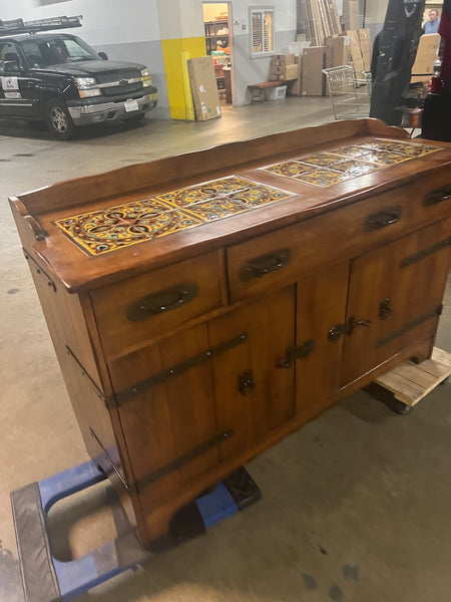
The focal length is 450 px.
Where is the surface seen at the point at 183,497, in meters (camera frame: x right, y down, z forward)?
(-0.13, 0.59, 1.37)

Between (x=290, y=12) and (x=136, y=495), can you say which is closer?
(x=136, y=495)

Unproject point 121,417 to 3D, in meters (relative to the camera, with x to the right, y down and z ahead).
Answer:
(-0.26, 0.29, 1.14)

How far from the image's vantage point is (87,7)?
8.02 meters

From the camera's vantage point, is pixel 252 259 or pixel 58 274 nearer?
pixel 58 274

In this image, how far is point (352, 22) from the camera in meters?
9.97

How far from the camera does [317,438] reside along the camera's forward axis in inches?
69.1

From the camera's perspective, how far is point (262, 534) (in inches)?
56.2

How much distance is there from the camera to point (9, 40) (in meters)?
6.48

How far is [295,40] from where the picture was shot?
31.6 feet

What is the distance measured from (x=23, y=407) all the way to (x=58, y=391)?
16 centimetres

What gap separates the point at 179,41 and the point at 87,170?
328 centimetres

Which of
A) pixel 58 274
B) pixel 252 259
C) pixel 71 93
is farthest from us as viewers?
pixel 71 93

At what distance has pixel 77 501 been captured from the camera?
1.61 m

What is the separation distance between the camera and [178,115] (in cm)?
772

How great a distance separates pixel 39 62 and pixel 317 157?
6574 millimetres

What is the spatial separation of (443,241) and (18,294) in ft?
8.22

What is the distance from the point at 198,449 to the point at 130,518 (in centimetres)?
30

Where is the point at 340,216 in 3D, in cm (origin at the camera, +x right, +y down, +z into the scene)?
(33, -24, 128)

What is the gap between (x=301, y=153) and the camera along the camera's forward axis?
1.73m

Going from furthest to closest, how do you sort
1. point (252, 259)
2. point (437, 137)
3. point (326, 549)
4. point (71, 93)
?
point (71, 93)
point (437, 137)
point (326, 549)
point (252, 259)

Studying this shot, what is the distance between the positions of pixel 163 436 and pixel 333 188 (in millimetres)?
857

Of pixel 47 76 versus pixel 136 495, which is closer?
pixel 136 495
